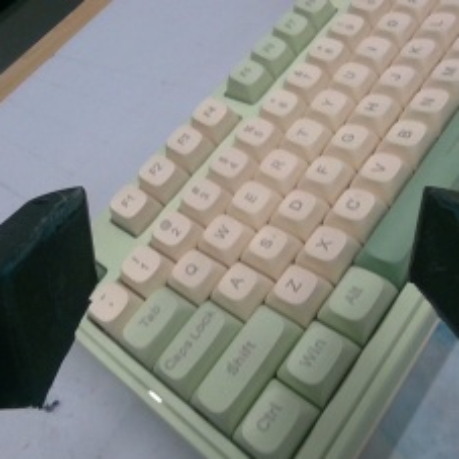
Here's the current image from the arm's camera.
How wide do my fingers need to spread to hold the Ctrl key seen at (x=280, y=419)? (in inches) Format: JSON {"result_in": 0.6}
